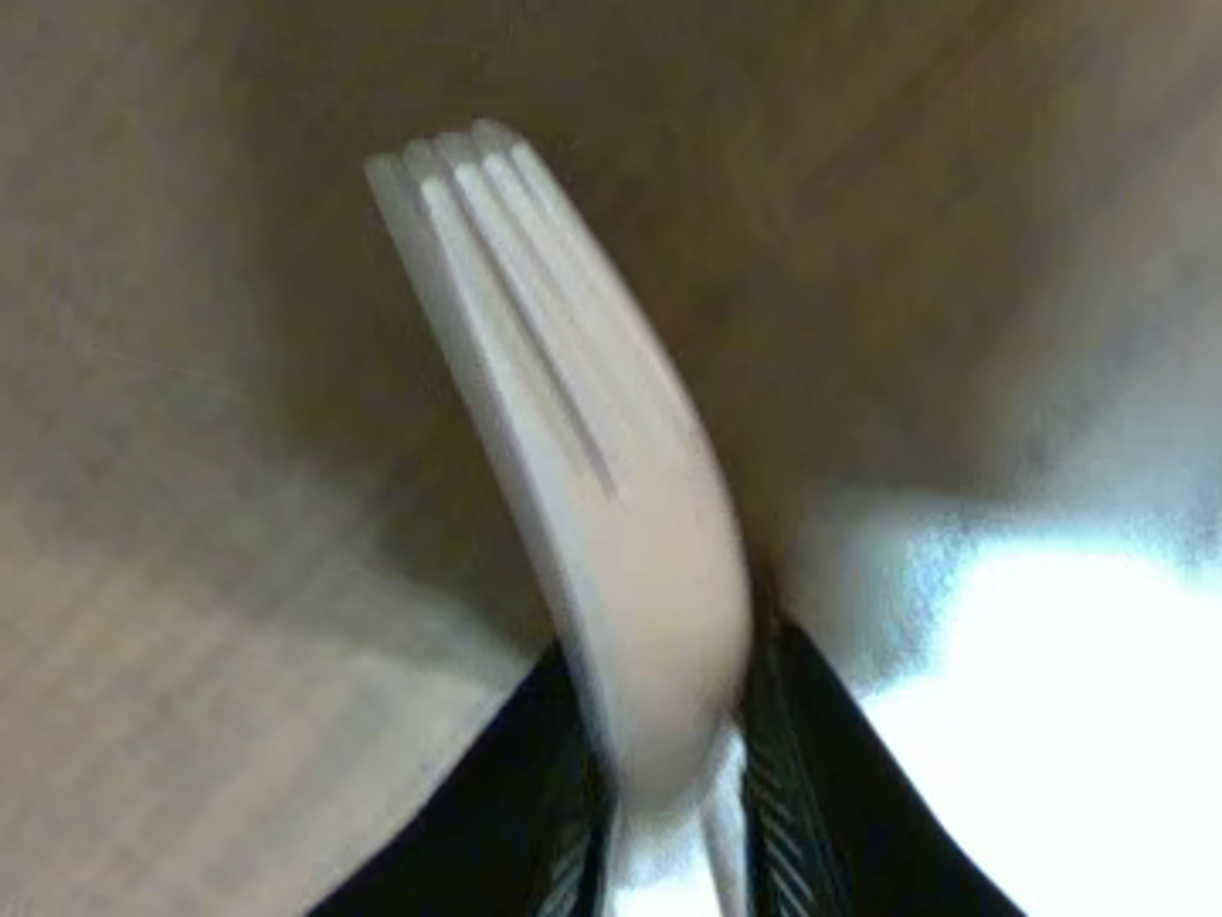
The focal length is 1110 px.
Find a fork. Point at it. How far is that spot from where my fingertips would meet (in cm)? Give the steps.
Where the fingertips would meet: pixel (676, 709), depth ~ 9.5 cm
Fork: pixel (595, 439), depth ~ 8.5 cm
Ahead = object depth - fingertip depth = 8.5 - 9.5 = -1.0 cm
Right of the fingertips ~ -0.6 cm
Down from the fingertips ~ -2.4 cm
Distance = sqrt(ahead**2 + right**2 + down**2) = sqrt((-1.0)**2 + (-0.6)**2 + (-2.4)**2) = 2.7 cm
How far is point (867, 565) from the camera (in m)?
0.089
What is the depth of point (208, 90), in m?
0.084
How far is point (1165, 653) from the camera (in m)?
0.088
